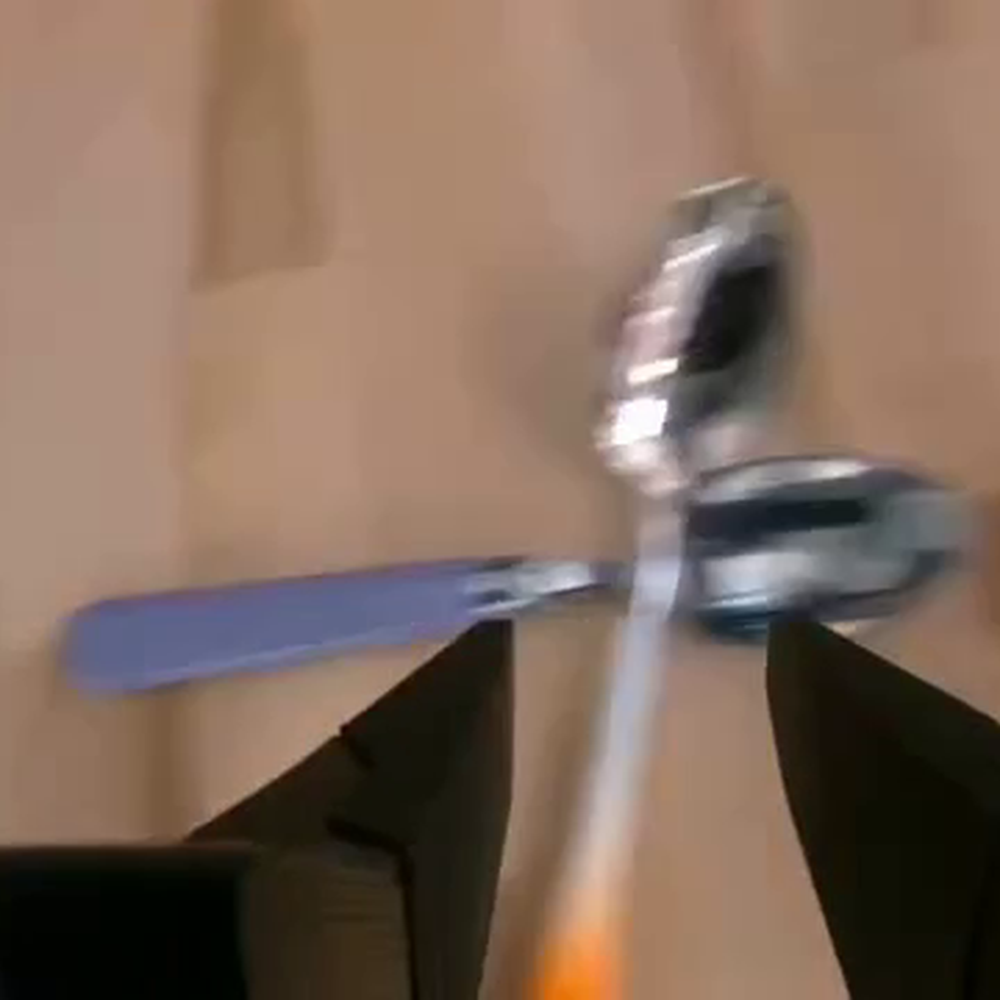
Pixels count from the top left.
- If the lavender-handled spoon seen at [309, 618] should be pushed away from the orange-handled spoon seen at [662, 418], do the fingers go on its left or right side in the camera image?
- right
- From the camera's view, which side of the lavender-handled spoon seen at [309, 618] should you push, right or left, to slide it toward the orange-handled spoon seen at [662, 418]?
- left
